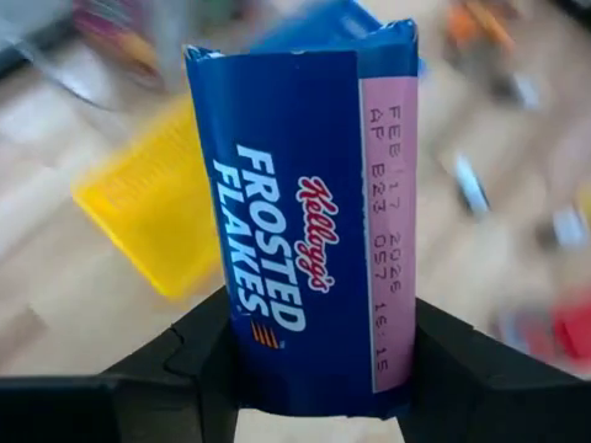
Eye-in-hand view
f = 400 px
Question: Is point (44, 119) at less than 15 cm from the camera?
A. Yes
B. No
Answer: B

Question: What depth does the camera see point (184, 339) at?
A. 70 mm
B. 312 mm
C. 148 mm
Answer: A

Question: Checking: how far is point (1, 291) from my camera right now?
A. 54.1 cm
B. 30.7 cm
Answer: B

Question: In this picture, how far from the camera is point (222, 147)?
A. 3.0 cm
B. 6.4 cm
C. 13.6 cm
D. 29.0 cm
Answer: B

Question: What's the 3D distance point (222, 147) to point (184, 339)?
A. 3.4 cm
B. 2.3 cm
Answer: A

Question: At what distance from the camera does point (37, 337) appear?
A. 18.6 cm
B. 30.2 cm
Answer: B

